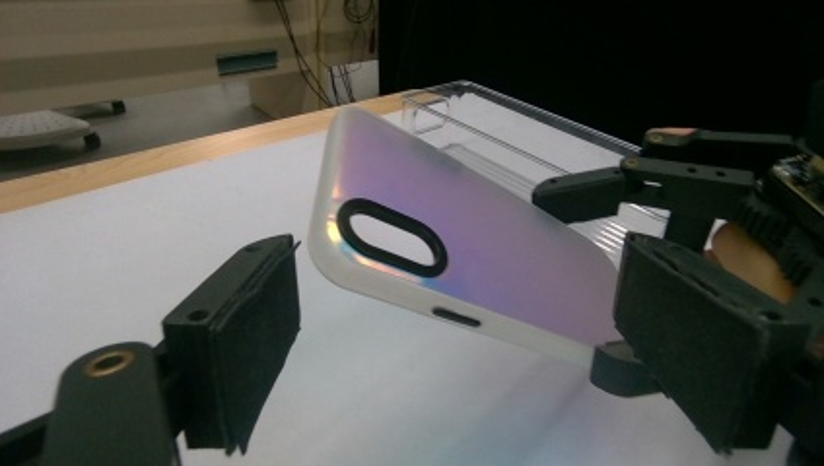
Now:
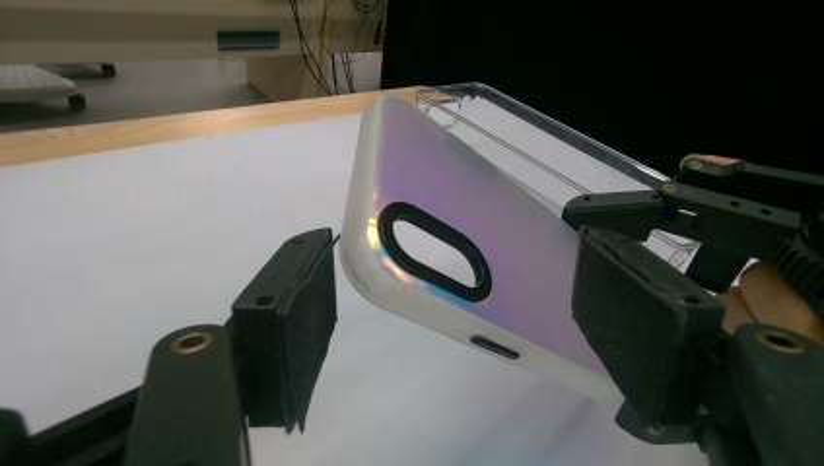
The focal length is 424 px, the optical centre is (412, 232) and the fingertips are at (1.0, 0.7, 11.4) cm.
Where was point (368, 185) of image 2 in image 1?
[328, 186]
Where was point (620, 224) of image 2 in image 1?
[588, 201]
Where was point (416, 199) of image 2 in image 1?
[374, 194]
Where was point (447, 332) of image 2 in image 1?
[408, 306]
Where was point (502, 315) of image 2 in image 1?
[459, 287]
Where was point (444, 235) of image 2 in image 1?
[401, 224]
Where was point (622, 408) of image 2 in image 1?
[594, 363]
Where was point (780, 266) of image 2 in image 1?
[741, 223]
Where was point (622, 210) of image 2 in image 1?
[587, 188]
